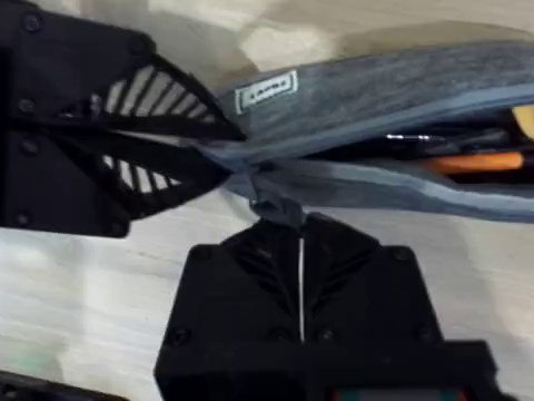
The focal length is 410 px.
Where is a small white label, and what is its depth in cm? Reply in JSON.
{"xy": [279, 85], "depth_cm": 22.2}
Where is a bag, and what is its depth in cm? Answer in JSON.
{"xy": [309, 109], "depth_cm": 20.1}
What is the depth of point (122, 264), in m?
0.32
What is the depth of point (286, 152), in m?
0.20
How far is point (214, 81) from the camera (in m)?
0.27
